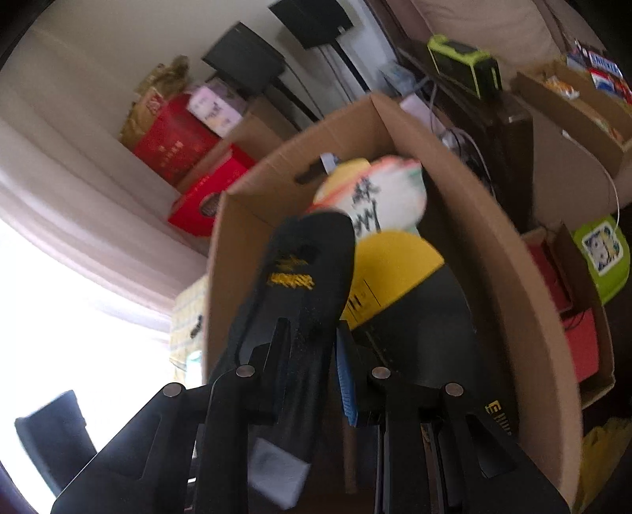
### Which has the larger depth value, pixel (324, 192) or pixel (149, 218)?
pixel (149, 218)

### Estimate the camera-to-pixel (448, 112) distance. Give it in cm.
43.8 cm

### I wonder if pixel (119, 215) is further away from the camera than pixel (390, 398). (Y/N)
Y

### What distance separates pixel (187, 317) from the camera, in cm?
46.7 cm

